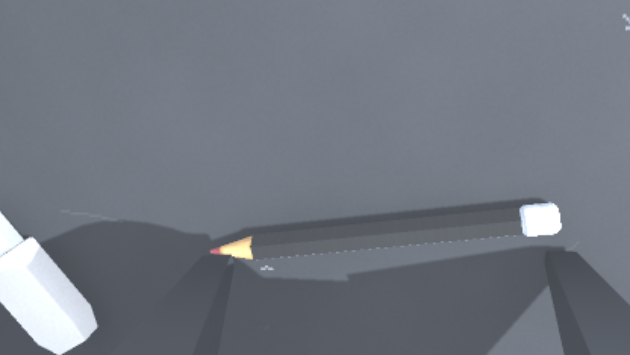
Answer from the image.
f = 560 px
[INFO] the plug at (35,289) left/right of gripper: Left
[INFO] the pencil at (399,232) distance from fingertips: 8 millimeters
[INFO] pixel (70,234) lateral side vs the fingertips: Left
